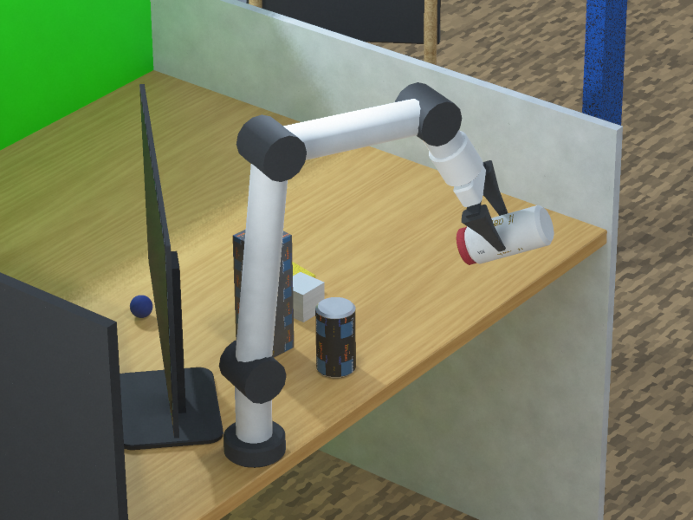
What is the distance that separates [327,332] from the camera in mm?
4384

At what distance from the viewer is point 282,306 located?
14.617ft

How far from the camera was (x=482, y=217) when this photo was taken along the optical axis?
166.08 inches

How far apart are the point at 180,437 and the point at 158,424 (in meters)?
0.053

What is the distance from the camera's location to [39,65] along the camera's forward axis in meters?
5.162

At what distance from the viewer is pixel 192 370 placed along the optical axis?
443.6 cm

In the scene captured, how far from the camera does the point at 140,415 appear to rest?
4.319 meters

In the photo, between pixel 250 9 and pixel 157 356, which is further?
pixel 250 9

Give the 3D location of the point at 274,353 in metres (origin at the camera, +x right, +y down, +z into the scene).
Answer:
(-0.121, 0.156, 4.483)

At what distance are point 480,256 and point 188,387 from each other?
52.6 centimetres

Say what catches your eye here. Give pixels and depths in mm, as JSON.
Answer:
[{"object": "ball", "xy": [141, 306], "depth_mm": 4577}, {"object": "cube", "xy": [306, 295], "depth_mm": 4566}]

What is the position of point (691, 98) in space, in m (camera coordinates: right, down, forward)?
(0.906, -0.424, 7.018)

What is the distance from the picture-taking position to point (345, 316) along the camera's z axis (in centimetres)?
437.2

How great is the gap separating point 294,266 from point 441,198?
399mm

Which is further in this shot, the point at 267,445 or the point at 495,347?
the point at 495,347

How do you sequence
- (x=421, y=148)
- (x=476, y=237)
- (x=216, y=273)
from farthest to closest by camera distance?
(x=421, y=148) → (x=216, y=273) → (x=476, y=237)

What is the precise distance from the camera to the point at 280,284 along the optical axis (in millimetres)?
4430

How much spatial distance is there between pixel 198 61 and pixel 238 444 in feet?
4.427
